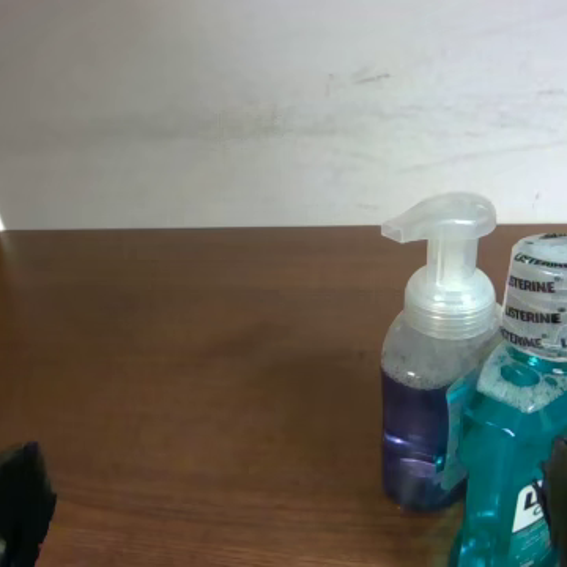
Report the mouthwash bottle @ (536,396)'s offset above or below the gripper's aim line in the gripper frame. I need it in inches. Down: 1.2 inches.
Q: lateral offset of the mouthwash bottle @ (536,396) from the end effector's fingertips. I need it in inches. Right: 3.0 inches.
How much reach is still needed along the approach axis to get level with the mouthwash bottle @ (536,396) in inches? 2.4 inches.
